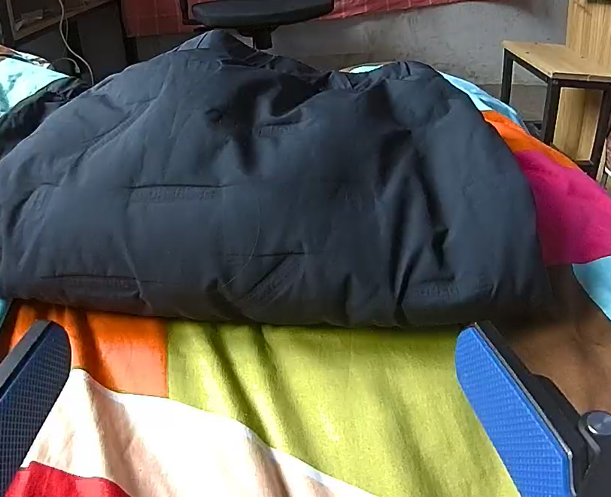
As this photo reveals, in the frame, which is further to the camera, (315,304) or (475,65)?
(475,65)

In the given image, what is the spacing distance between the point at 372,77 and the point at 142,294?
282mm

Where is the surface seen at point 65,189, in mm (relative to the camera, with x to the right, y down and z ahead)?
(-165, -37, 291)

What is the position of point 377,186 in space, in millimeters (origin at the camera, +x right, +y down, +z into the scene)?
(46, -38, 291)

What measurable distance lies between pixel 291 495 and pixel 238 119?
24.2 cm

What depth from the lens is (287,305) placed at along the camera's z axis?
10.92 inches

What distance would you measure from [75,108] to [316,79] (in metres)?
0.215

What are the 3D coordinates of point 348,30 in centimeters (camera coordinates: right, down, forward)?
(20.7, -97.7, 194.5)

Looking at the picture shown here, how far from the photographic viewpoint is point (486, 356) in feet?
0.336

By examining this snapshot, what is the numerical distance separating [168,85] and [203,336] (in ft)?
0.606

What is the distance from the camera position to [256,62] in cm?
37.8

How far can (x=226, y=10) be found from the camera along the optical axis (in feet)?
4.581

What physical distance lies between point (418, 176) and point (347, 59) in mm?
1913

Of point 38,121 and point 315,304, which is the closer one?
point 315,304

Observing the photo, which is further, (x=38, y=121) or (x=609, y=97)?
(x=609, y=97)

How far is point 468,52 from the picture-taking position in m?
2.016

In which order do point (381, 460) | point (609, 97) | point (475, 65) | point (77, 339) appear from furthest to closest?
point (475, 65)
point (609, 97)
point (77, 339)
point (381, 460)

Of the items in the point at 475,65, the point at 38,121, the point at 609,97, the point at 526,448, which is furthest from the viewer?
the point at 475,65

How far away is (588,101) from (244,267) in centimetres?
136.0

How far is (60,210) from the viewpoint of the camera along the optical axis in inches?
11.18

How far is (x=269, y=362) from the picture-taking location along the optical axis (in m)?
0.300

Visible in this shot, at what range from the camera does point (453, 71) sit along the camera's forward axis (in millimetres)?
2074

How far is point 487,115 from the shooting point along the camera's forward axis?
2.027 feet
